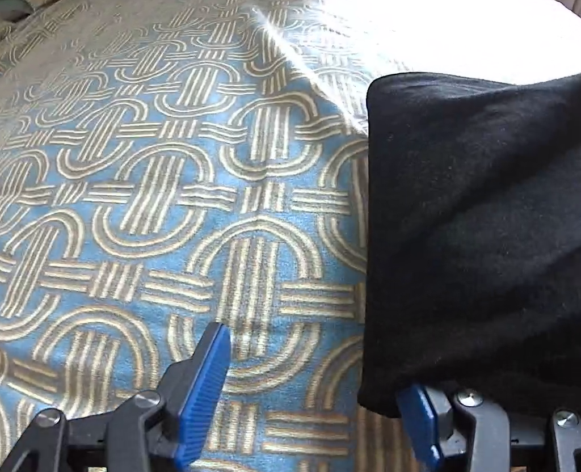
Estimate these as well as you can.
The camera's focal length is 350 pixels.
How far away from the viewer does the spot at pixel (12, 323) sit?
about 124 mm

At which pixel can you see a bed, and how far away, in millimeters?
(105, 238), 154 mm

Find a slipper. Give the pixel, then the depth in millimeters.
not in view

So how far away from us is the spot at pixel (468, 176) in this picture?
about 99 mm

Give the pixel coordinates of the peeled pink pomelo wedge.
not in view

